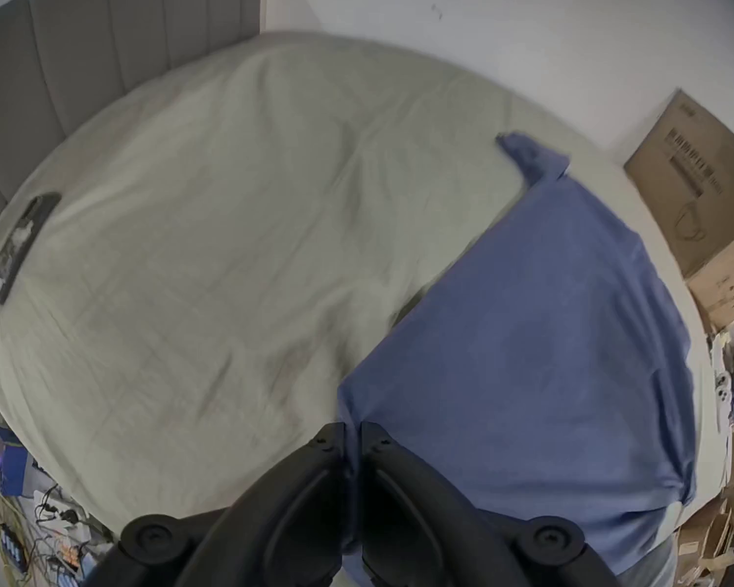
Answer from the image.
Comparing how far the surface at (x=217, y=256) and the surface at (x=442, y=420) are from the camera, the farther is the surface at (x=217, y=256).
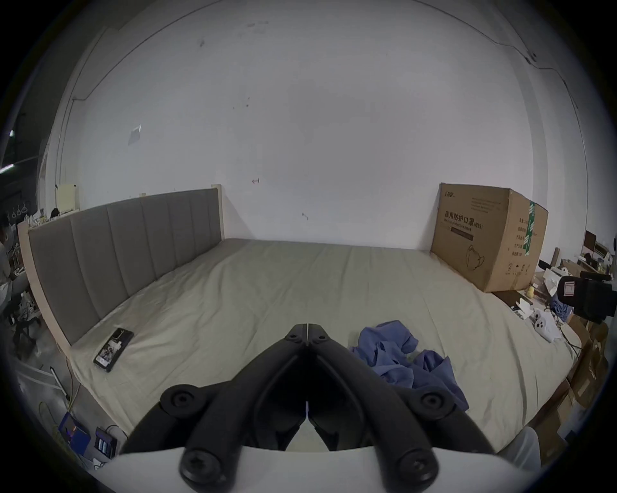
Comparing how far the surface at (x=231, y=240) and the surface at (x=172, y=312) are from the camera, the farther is the surface at (x=231, y=240).
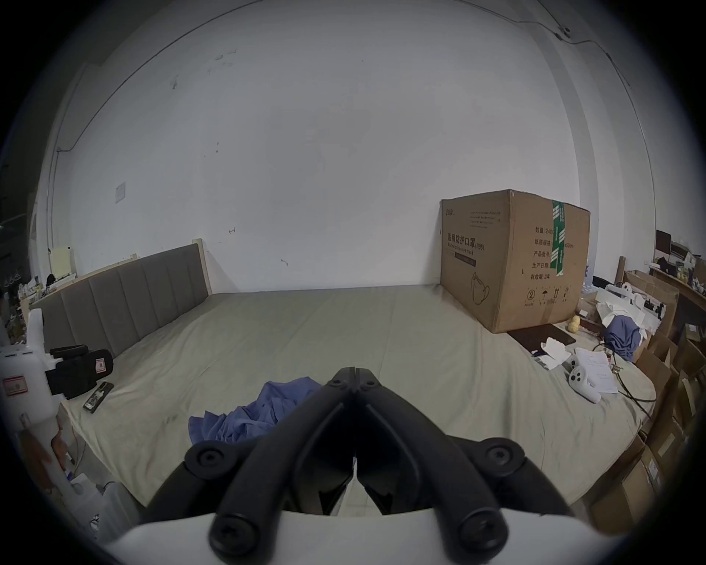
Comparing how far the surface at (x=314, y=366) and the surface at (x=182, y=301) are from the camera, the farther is the surface at (x=182, y=301).
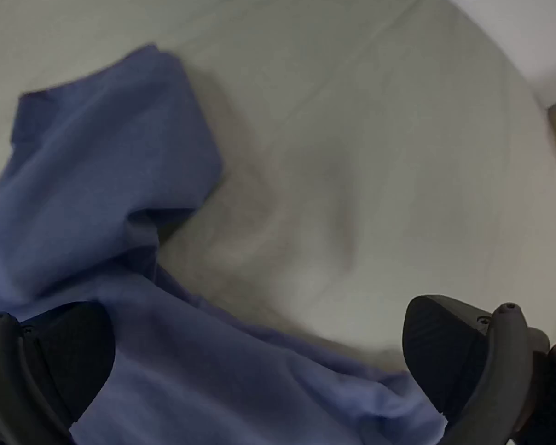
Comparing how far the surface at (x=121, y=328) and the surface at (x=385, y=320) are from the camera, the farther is the surface at (x=385, y=320).
